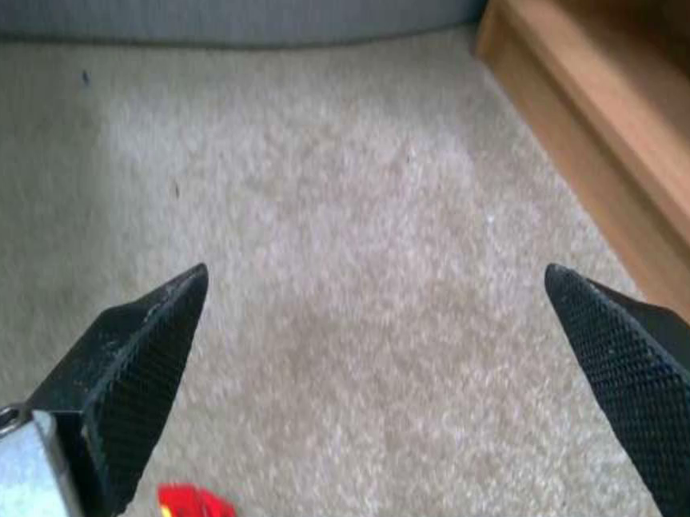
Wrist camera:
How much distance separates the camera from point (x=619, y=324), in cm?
The camera is 9.2 cm from point (x=619, y=324).
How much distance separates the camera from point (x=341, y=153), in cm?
The camera is 38.3 cm from point (x=341, y=153).
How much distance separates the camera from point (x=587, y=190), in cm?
The camera is 41.3 cm from point (x=587, y=190).
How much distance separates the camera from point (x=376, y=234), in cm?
The camera is 34.0 cm from point (x=376, y=234).
